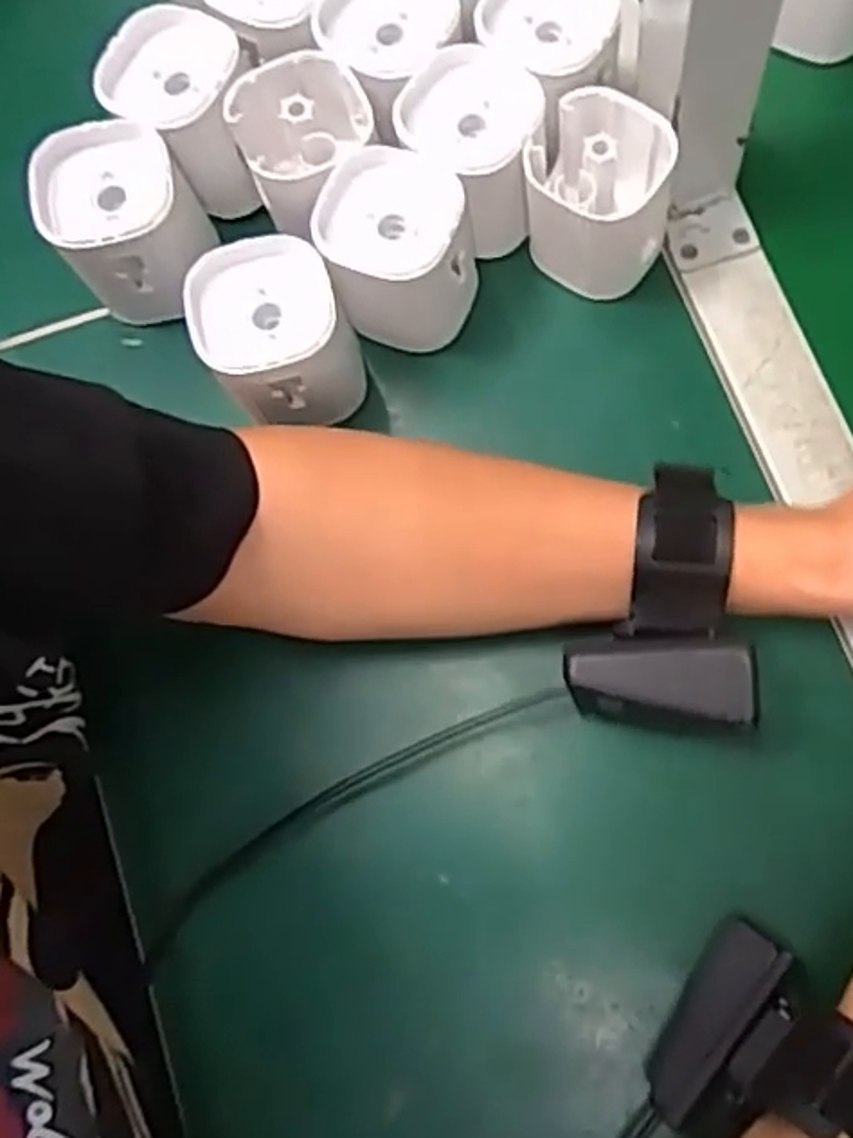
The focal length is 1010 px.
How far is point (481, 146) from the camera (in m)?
0.403
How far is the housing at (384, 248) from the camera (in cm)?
42.2
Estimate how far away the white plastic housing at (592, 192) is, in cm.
42.5
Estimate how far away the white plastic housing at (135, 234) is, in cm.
42.0
